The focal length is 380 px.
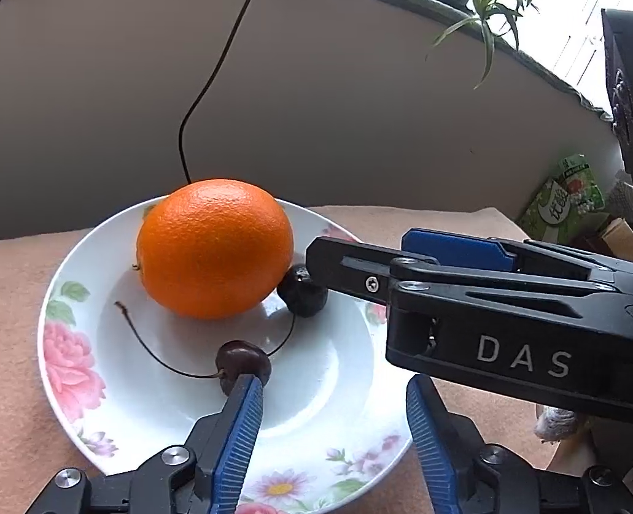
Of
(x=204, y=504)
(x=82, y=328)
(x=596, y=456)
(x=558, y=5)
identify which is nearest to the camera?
(x=204, y=504)

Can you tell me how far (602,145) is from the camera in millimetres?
661

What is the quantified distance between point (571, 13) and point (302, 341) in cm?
200.6

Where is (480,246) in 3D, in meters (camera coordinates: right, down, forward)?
(0.072, -0.005, 0.155)

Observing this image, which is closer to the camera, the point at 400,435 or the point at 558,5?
the point at 400,435

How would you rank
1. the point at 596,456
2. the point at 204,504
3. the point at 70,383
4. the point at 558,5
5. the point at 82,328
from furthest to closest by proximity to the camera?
1. the point at 558,5
2. the point at 82,328
3. the point at 70,383
4. the point at 596,456
5. the point at 204,504

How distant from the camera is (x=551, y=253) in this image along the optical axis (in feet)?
0.442

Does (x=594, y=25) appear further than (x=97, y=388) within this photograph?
Yes

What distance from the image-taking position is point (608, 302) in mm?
71

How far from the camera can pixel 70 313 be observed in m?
0.137

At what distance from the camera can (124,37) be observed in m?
0.244

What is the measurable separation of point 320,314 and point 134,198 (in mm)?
257

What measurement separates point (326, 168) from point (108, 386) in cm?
36.1

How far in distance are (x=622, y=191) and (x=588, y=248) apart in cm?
44.1

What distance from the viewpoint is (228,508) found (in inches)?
2.77

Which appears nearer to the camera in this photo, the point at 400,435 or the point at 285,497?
the point at 285,497

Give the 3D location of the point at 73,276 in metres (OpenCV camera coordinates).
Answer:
(-0.112, 0.007, 0.147)

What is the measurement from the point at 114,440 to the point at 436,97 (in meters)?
0.470

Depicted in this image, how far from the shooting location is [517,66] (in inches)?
17.04

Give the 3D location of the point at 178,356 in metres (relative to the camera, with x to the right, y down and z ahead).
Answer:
(-0.065, 0.046, 0.164)

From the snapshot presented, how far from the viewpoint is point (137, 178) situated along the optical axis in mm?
337

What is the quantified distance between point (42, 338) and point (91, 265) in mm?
48

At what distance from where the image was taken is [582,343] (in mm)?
59
